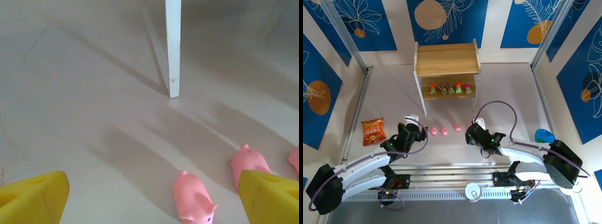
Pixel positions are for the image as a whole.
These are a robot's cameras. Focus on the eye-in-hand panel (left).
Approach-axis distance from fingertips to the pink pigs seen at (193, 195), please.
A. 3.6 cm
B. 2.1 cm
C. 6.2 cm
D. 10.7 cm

A.

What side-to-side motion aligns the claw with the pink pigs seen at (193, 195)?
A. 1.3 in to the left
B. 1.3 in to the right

B.

